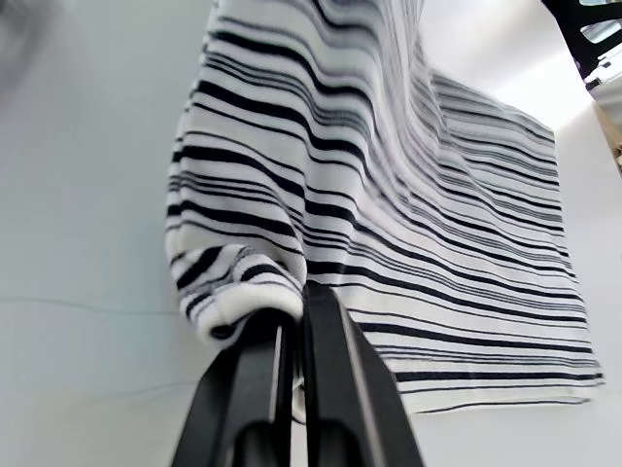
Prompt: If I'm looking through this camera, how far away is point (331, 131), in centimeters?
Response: approx. 10.9 cm

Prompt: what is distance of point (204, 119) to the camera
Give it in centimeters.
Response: approx. 9.6 cm

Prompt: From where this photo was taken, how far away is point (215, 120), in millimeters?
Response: approx. 96 mm

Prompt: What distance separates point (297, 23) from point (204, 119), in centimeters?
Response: approx. 4.5 cm

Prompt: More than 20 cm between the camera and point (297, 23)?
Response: no

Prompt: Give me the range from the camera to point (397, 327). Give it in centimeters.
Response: approx. 14.1 cm

